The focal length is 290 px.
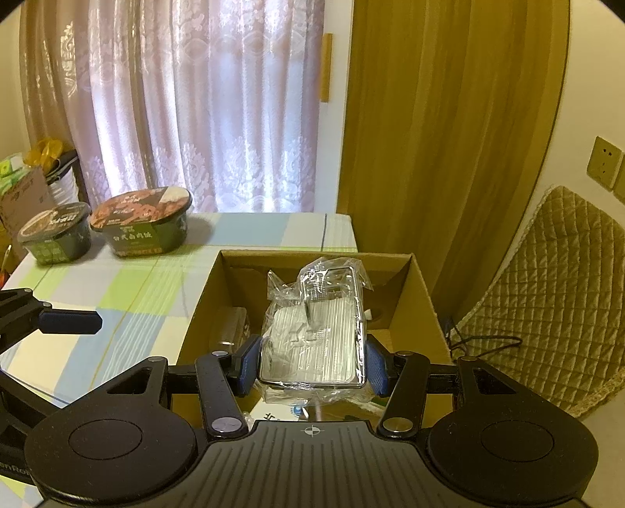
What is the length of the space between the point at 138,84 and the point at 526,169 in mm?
1555

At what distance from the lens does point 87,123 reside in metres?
1.071

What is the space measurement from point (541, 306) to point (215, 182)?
149.8cm

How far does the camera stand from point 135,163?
1.239 m

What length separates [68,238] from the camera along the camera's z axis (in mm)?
424

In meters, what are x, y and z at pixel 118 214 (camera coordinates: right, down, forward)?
(-0.345, -0.099, 0.432)

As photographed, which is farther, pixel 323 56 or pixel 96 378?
pixel 323 56

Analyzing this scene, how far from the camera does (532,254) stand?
20.11 inches

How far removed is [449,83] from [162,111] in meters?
1.286

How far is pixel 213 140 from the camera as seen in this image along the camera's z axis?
130.0 centimetres

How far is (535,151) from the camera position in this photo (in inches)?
19.44

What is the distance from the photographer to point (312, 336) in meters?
0.143

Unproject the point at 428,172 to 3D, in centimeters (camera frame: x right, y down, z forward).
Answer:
(24.2, -20.3, 54.9)

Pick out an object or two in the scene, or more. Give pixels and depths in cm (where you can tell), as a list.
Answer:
- checked tablecloth [137, 297]: 41.0 cm
- clear plastic bag [313, 336]
- quilted chair [555, 293]: 43.8 cm

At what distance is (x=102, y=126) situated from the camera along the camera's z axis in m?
1.088

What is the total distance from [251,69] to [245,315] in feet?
4.008

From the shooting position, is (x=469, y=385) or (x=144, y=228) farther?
(x=144, y=228)

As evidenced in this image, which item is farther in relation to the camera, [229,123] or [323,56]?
[229,123]
